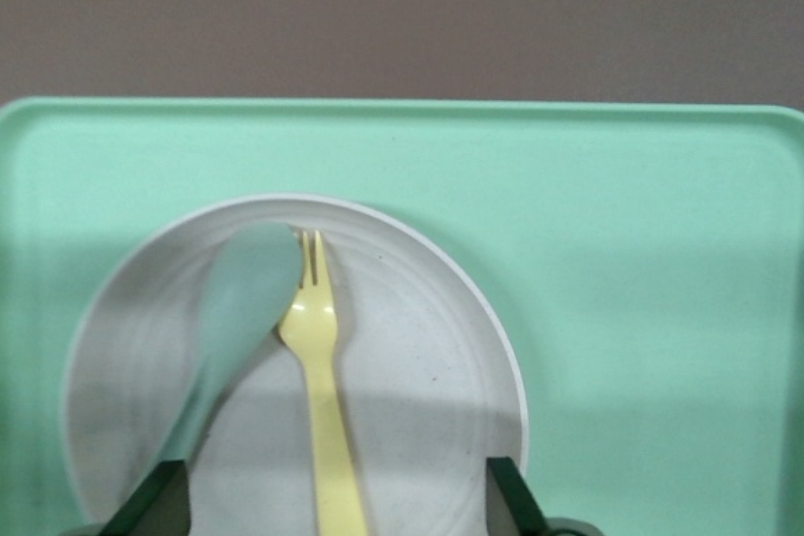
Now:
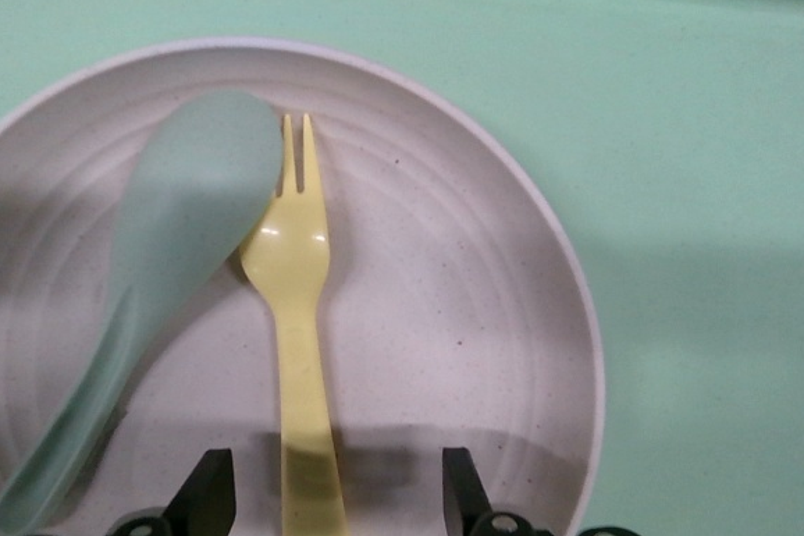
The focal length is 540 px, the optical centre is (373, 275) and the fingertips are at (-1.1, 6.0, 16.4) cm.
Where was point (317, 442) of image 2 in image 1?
[337, 452]
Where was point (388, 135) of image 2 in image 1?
[372, 241]
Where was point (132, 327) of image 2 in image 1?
[211, 380]
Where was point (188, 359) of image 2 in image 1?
[249, 397]
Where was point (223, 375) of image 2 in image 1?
[272, 406]
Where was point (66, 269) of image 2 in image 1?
[167, 339]
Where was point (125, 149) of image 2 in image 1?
[201, 260]
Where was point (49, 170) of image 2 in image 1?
[154, 277]
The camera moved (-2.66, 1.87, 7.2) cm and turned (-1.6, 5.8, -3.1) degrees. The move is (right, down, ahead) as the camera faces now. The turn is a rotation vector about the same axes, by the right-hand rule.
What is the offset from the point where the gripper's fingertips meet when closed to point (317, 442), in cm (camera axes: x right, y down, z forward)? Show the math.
Match in image 1: (337, 452)
Lens distortion: small
Without the rotation = (337, 452) rotated by (1.6, -5.8, 3.1) degrees = (273, 434)
Shift in x = 273 - 317 = -44 px
Pixels from centre = 273 - 373 = -100 px
Depth = (focal length · move right - pixels from centre · move ahead) / shift = (540 · (-2.66) - (-100) · 7.2) / (-44) = (-1436.4 - (-720)) / (-44) = -716.4 / (-44) = 16.3 cm
Right of the camera = (x - centre x) · depth / focal length = (317 - 373) · 16.3 / 540 = -1.7 cm
Down from the camera = (y - centre y) · depth / focal length = (442 - 275) · 16.3 / 540 = 5.0 cm
From the fingertips = (right, down, depth) - fingertips = (-1.7, 5.0, 16.3) - (-1.1, 6.0, 16.4) = (-0.6, -1.0, -0.1) cm
Between the fingers? yes
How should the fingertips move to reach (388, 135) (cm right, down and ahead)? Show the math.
Match in image 1: (372, 241)
Lens distortion: small
Without the rotation = (372, 241) rotated by (1.6, -5.8, 3.1) degrees = (319, 224)
Shift in y = 224 - 135 = 89 px
Pixels from centre = 224 - 275 = -51 px
Depth = (focal length · move down - pixels from centre · move ahead) / shift = (540 · 1.87 - (-51) · 7.2) / 89 = (1009.8 - (-367.2)) / 89 = 1377 / 89 = 15.5 cm
Right of the camera = (x - centre x) · depth / focal length = (388 - 373) · 15.5 / 540 = 0.4 cm
Down from the camera = (y - centre y) · depth / focal length = (135 - 275) · 15.5 / 540 = -4.0 cm
From the fingertips = (right, down, depth) - fingertips = (0.4, -4.0, 15.5) - (-1.1, 6.0, 16.4) = (1.5, -10.0, -0.9) cm
Between the fingers? no
